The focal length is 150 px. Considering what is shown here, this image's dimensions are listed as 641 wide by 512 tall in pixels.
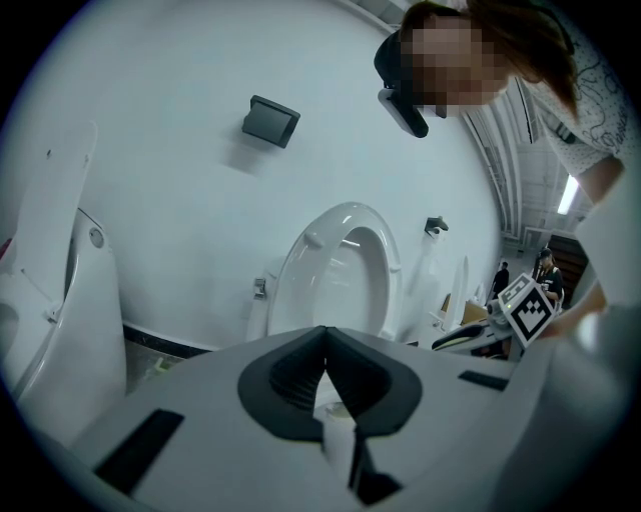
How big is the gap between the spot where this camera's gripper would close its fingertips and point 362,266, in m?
0.31

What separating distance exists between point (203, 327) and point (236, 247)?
384 mm

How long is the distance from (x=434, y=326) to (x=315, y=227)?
41.89 inches

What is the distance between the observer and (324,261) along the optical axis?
11.76 inches

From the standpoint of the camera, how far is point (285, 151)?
497mm

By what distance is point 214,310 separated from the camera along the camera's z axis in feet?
1.70

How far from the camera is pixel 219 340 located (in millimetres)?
544

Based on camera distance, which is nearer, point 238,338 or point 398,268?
point 398,268

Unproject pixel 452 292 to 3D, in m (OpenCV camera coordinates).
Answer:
(0.862, 0.244, 0.801)

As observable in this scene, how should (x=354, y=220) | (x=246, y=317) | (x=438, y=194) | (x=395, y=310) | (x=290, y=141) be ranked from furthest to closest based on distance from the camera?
(x=438, y=194), (x=246, y=317), (x=290, y=141), (x=395, y=310), (x=354, y=220)

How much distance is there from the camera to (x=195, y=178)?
0.40 meters

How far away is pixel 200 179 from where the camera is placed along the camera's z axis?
1.341ft

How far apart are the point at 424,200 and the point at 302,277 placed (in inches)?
38.75

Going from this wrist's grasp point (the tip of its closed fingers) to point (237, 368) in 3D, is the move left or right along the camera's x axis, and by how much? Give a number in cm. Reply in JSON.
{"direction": "left", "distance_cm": 4.4}

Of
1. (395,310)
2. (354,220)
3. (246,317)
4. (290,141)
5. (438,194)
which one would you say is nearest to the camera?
(354,220)

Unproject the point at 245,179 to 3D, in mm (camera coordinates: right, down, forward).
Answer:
(-268, -271, 470)

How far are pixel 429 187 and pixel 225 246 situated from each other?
1.20m

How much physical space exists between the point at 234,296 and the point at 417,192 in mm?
1112

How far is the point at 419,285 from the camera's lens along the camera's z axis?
1.01m

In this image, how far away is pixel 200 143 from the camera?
37.3cm

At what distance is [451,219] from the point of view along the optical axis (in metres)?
1.03

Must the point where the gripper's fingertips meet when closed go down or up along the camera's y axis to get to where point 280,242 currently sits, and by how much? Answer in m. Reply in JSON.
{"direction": "up", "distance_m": 0.104}

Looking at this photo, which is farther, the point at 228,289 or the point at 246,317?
the point at 246,317

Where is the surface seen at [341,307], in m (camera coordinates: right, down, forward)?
(0.049, 0.133, 0.371)

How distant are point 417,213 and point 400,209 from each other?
0.563 feet

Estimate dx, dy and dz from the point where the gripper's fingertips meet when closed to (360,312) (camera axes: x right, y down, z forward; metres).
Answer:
(0.098, 0.104, 0.284)

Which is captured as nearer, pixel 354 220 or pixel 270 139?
pixel 354 220
